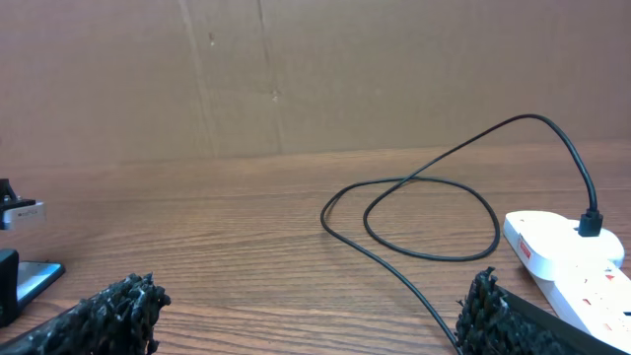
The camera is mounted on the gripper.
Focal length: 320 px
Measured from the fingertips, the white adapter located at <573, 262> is 28 cm away.
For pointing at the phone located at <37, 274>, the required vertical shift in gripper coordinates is down.
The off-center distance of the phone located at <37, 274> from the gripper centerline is 33 cm left.
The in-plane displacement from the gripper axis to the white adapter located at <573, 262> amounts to 22 cm right and 10 cm down.
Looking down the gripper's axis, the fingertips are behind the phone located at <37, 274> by 22 cm.
